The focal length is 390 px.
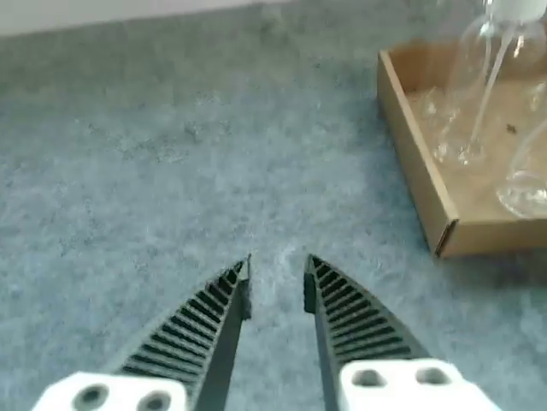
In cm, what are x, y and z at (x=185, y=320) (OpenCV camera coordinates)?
(-2.2, 2.9, 9.7)

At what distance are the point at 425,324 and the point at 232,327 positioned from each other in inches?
5.47

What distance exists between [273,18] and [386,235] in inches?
10.84

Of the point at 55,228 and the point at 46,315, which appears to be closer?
the point at 46,315

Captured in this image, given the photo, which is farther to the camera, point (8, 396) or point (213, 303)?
point (8, 396)

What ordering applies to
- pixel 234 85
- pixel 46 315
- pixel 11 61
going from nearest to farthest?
pixel 46 315 → pixel 234 85 → pixel 11 61

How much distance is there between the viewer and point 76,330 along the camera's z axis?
231mm

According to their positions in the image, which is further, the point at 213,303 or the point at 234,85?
the point at 234,85

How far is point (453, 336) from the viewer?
0.203 metres

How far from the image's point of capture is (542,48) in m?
0.284

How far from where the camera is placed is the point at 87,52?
0.408 metres

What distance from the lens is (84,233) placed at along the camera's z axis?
27.2 cm

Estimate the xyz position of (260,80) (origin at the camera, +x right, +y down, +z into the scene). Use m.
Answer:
(-0.012, -0.110, 0.345)

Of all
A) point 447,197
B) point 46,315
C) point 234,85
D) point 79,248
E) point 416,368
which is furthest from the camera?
point 234,85

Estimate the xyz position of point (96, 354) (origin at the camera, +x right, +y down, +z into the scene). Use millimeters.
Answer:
(-101, 85, 222)

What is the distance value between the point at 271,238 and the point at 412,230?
0.088 m

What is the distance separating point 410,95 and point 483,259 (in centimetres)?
14.3

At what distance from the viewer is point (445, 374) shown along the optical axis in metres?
0.075

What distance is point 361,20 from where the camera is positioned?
1.247ft

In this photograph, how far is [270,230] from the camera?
0.832ft

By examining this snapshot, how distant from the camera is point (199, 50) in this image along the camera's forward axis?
1.264 ft

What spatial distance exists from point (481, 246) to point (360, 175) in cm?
8.9

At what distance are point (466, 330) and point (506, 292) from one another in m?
0.033
